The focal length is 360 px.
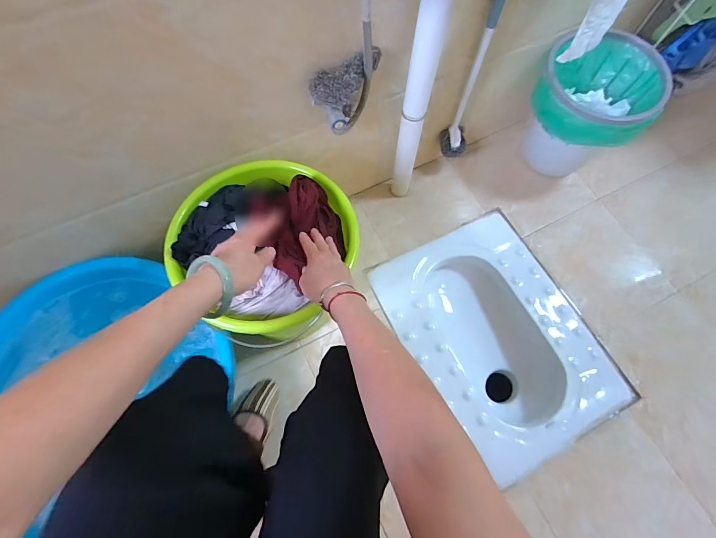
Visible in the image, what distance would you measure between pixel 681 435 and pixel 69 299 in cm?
131.0

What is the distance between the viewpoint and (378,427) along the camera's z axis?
336 mm

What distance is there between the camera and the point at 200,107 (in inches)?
22.14

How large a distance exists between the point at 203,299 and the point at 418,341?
1.935 ft

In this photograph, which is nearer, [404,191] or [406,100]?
[406,100]

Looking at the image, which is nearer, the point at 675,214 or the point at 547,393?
the point at 547,393

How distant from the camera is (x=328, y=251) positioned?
0.56 metres

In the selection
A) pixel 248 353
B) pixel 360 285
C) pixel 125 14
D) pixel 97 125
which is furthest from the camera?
pixel 360 285

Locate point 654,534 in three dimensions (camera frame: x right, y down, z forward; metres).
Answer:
(0.583, 0.522, 0.711)

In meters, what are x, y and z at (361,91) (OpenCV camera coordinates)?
(0.007, -0.325, 0.663)

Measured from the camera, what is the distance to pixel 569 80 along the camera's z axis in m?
0.92

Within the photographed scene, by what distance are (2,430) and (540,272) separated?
0.97m

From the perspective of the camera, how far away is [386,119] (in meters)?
0.78

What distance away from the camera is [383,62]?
2.113ft

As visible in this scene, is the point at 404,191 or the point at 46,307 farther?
the point at 404,191

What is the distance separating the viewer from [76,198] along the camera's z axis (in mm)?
644

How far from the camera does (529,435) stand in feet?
2.55

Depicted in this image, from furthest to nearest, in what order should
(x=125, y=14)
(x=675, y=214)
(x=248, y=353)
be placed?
(x=675, y=214)
(x=248, y=353)
(x=125, y=14)

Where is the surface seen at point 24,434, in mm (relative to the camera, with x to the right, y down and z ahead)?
(-202, 100, 219)

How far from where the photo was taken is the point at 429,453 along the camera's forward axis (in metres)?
0.28

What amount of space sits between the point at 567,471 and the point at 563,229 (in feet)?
1.84

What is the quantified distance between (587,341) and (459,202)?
45.3cm

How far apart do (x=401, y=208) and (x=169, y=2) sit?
0.66 meters
